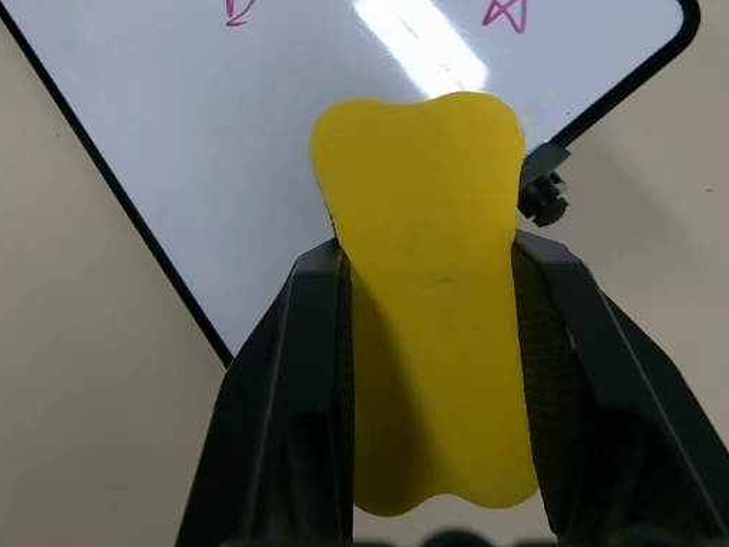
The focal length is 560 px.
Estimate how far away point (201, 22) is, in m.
0.216
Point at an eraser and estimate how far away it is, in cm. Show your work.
Location: (429, 292)
Opposite edges: (414, 103), (441, 493)
Size in the image = sqrt((441 - 414)^2 + (493 - 103)^2) = 391 px
Real size ≈ 6.2 cm
Depth = focal length * real size / size in the image = 560 * 6.2 / 391 = 8.9 cm
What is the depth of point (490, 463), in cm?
8.6
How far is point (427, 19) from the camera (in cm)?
19.5
